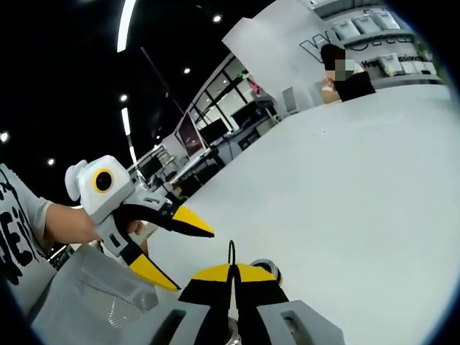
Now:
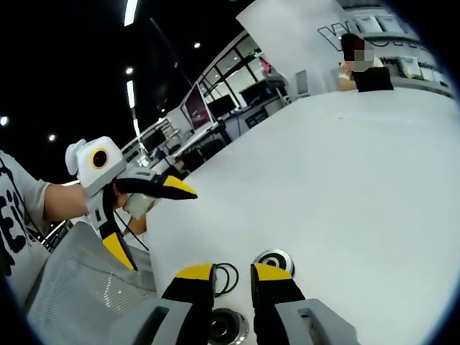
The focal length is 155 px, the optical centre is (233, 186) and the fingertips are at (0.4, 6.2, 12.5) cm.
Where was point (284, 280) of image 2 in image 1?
[267, 281]
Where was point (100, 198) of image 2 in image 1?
[112, 223]
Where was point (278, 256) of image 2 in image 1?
[265, 265]
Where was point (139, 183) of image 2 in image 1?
[147, 212]
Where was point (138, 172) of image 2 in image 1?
[146, 197]
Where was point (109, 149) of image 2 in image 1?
[114, 169]
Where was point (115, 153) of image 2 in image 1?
[120, 173]
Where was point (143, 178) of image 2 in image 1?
[151, 207]
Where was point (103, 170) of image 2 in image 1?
[108, 194]
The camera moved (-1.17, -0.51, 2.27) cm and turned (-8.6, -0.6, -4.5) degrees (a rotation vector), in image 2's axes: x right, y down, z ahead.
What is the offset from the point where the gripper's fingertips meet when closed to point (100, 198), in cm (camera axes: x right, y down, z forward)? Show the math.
Match in image 1: (112, 223)
Lens distortion: too large to triangulate
Estimated depth ≈ 15.4 cm
Right of the camera ≈ -18.3 cm
Down from the camera ≈ 1.7 cm
Offset = (right, down, depth) - fingertips = (-18.3, 1.7, 15.4) - (0.4, 6.2, 12.5) = (-18.7, -4.5, 2.9) cm
Between the fingers? no
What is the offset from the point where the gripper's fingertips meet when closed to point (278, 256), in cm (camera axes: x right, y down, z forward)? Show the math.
Match in image 1: (265, 265)
Lens distortion: too large to triangulate
Estimated depth ≈ 13.5 cm
Right of the camera ≈ 4.3 cm
Down from the camera ≈ 6.8 cm
Offset = (right, down, depth) - fingertips = (4.3, 6.8, 13.5) - (0.4, 6.2, 12.5) = (3.9, 0.6, 1.0) cm
Between the fingers? maybe
